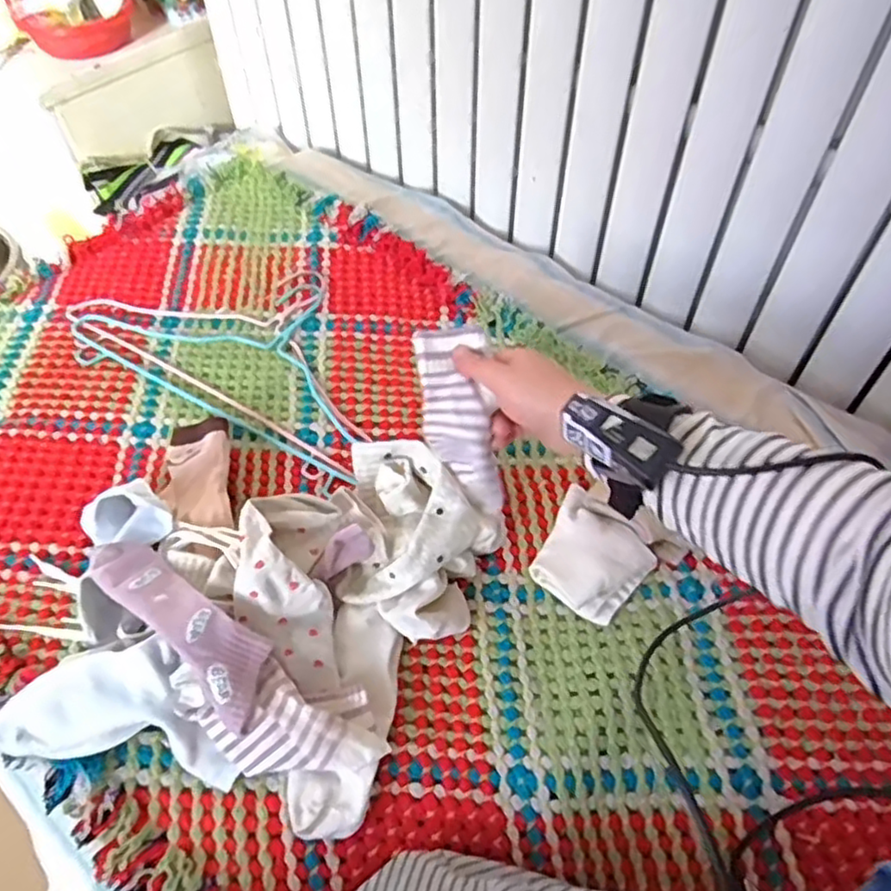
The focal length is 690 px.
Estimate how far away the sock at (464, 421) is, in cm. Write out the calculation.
Edge pixels: (464, 326), (485, 514)
True size ≈ 14.9 cm
Apparent size = √((485 - 464)² + (514 - 326)²) = 189 px
Distance = focal length × true size / apparent size = 690 × 14.9 / 189 = 54.4 cm
